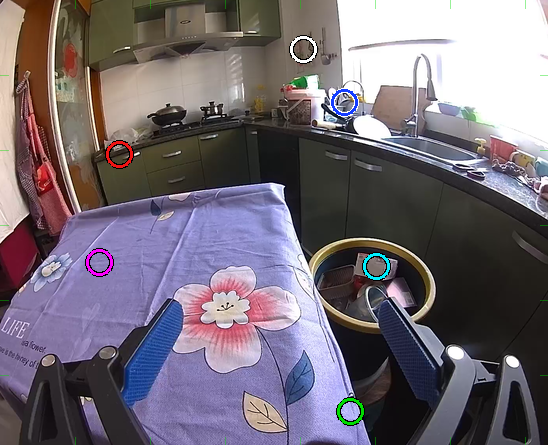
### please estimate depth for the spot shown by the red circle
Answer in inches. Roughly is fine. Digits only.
62

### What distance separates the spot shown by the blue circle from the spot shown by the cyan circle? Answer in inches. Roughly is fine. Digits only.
58

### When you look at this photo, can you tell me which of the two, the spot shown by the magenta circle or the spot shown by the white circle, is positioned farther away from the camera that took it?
spot shown by the white circle

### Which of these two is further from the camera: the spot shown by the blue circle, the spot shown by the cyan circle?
spot shown by the blue circle

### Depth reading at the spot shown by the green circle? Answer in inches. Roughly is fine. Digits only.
7

